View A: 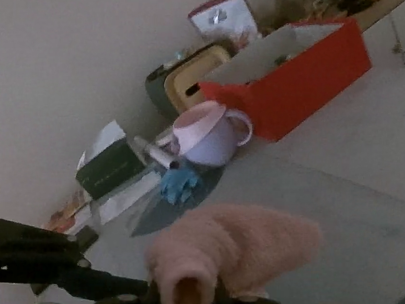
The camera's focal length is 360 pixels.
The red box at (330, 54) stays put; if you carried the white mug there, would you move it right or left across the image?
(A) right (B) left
(A) right
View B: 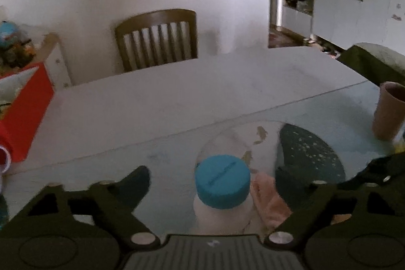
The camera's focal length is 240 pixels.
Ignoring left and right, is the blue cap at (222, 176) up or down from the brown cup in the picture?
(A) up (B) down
(B) down
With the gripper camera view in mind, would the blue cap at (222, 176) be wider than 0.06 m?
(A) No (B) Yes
(A) No
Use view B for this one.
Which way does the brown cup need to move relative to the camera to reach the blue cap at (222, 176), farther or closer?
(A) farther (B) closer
(B) closer
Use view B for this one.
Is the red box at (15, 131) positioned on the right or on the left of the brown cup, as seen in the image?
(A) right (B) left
(B) left
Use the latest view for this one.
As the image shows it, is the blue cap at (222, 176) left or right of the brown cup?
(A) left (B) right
(A) left
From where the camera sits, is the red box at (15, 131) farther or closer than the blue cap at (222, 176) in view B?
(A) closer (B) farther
(B) farther
